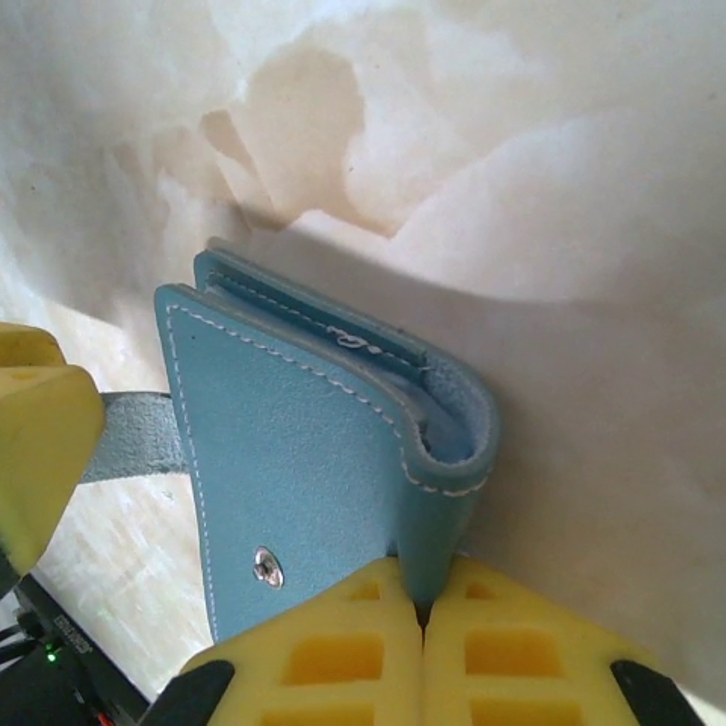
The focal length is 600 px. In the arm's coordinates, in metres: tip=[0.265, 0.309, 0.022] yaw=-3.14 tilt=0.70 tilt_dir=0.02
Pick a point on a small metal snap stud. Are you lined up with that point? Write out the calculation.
Small metal snap stud: pixel (266, 566)
Where the gripper would land, going straight down: (471, 551)
Error right in the image ≈ -0.036 m
Error up in the image ≈ -0.013 m
Image right, in the arm's axes = (cos(yaw), sin(yaw)) = (cos(-3.14), sin(-3.14)) = (-1.000, -0.002)
Image up, in the arm's axes = (-sin(yaw), cos(yaw)) = (0.002, -1.000)
Move = error right × image right + error up × image up = -0.036 × (-1.000, -0.002) + (-0.013) × (0.002, -1.000) = (0.036, 0.013) m
Goal = tip + move = (0.265, 0.309) + (0.036, 0.013) = (0.301, 0.322) m
Length of the move = √(0.036² + 0.013²) = 0.038 m
Lined up (within 0.02 m)? 0.038 ≥ 0.02, so no
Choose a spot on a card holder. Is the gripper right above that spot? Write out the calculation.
Card holder: pixel (316, 454)
Where the gripper would land, going straight down: (471, 551)
Error right in the image ≈ -0.019 m
Error up in the image ≈ 0.021 m
Image right, in the arm's axes = (cos(yaw), sin(yaw)) = (cos(-3.14), sin(-3.14)) = (-1.000, -0.002)
Image up, in the arm's axes = (-sin(yaw), cos(yaw)) = (0.002, -1.000)
Move = error right × image right + error up × image up = -0.019 × (-1.000, -0.002) + 0.021 × (0.002, -1.000) = (0.019, -0.021) m
Goal = tip + move = (0.265, 0.309) + (0.019, -0.021) = (0.284, 0.288) m
Length of the move = √(0.019² + (-0.021)²) = 0.028 m
Lined up (within 0.02 m)? 0.028 ≥ 0.02, so no
